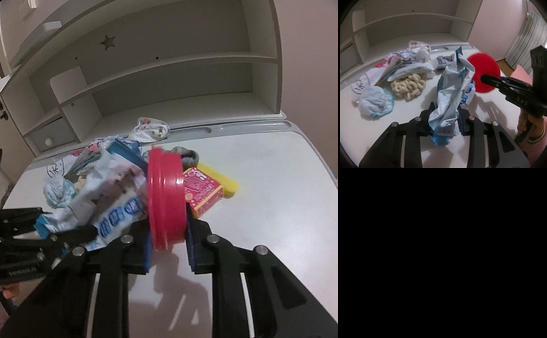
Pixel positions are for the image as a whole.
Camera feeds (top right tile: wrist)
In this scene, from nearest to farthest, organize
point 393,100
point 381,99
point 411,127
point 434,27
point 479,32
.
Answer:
point 411,127, point 381,99, point 393,100, point 434,27, point 479,32

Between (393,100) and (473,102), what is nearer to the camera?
(393,100)

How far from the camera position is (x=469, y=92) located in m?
0.130

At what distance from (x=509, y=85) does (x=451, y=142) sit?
134 millimetres

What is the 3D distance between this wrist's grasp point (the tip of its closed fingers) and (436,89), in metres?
0.050

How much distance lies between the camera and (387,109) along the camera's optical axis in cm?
11.6

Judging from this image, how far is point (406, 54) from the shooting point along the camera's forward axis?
0.565 feet

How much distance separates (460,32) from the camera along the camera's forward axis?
0.363m

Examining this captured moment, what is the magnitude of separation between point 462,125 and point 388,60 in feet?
0.592

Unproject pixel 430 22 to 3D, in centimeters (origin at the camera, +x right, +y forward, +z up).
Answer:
(-7.0, 31.9, 31.9)

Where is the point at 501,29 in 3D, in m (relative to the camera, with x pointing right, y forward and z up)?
(0.837, 0.717, 0.782)

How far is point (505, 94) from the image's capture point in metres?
0.089

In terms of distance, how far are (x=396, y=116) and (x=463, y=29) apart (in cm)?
45.9

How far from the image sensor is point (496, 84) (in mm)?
114

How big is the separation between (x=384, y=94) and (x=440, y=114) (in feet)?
0.332

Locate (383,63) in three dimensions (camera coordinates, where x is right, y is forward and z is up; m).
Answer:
(-0.131, 0.130, 0.044)

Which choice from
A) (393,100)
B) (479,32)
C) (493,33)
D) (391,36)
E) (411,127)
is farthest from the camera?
(493,33)

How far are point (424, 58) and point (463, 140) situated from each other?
17.2 centimetres

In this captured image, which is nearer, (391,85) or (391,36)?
(391,85)

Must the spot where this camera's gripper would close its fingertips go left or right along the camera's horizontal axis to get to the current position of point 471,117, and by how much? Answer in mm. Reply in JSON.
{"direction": "right", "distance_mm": 30}

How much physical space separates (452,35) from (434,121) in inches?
18.35

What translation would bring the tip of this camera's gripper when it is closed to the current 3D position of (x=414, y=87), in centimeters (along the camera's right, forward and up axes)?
(-5.2, 0.5, 2.8)

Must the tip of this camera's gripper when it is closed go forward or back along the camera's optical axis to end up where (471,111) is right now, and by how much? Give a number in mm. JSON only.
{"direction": "forward", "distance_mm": 25}

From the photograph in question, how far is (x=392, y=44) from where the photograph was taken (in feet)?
0.799

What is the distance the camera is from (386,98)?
11.3 cm

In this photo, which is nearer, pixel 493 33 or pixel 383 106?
pixel 383 106
